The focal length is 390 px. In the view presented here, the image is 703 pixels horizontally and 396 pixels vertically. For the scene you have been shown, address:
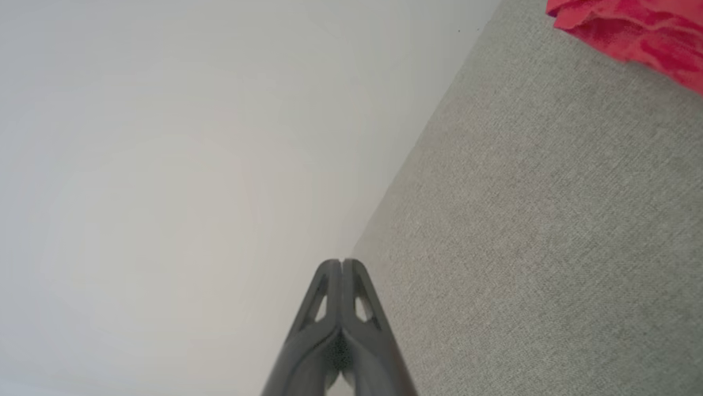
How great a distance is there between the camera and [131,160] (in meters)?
0.64

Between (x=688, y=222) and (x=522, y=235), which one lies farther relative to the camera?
(x=522, y=235)

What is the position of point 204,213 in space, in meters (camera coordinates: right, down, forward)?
(-0.271, 0.029, 0.714)

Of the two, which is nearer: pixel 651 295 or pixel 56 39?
pixel 651 295

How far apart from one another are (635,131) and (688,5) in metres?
0.06

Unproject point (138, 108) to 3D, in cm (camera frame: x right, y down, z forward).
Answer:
(-32.7, -13.7, 59.0)

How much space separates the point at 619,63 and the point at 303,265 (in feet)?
2.22

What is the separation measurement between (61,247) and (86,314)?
187mm

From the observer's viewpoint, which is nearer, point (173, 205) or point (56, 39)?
point (56, 39)

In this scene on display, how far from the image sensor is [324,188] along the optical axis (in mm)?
705

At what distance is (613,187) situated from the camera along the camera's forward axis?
0.586 feet

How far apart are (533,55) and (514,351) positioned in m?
0.19

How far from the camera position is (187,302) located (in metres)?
0.83

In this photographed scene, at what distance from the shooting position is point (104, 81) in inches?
21.86

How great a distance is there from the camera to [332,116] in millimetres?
633

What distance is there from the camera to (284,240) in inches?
30.02

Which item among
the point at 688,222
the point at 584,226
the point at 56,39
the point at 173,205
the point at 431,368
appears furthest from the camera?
the point at 173,205

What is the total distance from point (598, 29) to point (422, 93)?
16.91 inches

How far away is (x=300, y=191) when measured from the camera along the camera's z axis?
27.78 inches

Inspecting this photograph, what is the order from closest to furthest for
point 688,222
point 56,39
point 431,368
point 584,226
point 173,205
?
1. point 688,222
2. point 584,226
3. point 431,368
4. point 56,39
5. point 173,205

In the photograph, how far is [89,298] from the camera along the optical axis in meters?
0.78

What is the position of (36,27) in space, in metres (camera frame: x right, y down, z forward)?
(-0.424, -0.230, 0.501)

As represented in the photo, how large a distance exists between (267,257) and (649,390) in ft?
2.30
